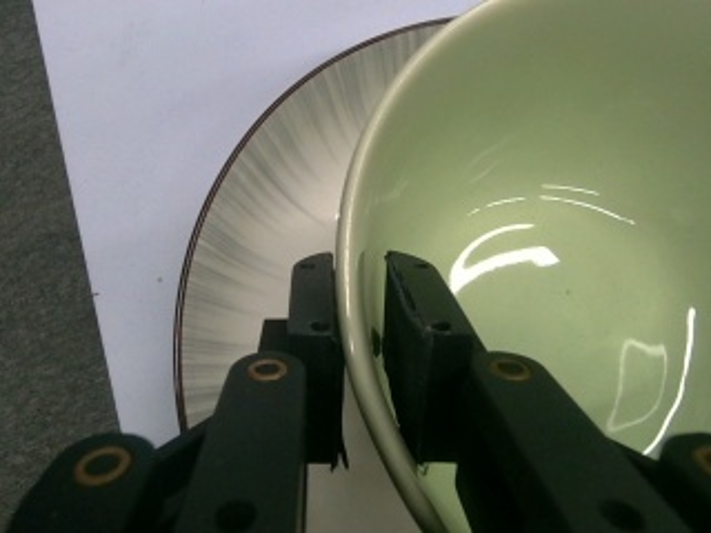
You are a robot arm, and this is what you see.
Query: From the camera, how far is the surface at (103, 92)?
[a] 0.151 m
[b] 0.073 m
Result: a
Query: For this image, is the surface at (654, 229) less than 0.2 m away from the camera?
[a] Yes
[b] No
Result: a
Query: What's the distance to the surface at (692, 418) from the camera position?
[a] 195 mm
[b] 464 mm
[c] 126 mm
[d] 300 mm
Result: c
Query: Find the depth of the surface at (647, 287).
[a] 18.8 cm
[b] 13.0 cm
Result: b
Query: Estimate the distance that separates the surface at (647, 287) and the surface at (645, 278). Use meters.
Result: 0.002 m
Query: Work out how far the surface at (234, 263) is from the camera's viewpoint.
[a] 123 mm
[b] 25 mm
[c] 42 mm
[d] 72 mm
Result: a
